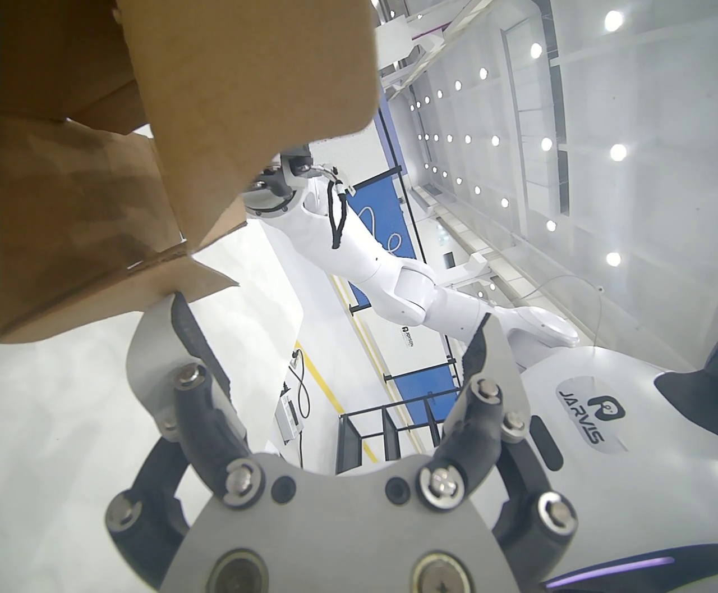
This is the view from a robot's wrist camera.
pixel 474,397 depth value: 8.0 cm
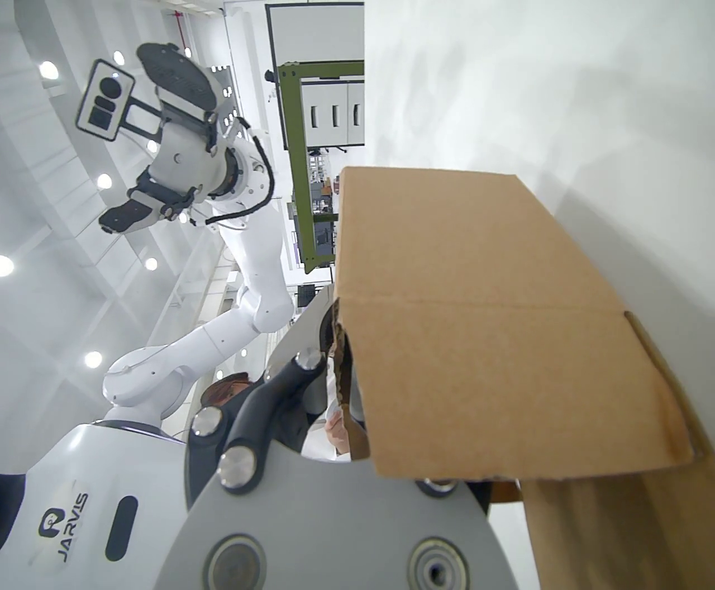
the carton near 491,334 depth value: 6.5 cm
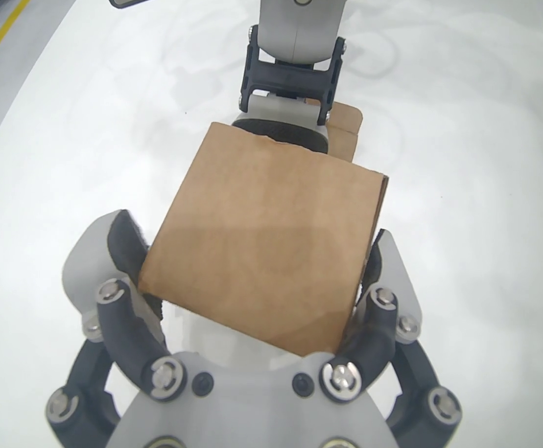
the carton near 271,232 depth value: 9.1 cm
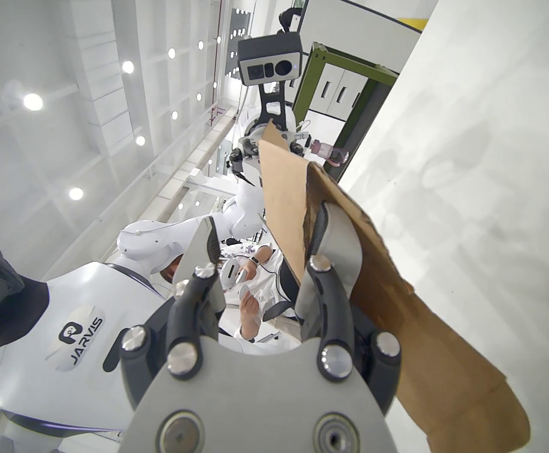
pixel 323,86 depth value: 128.1 cm
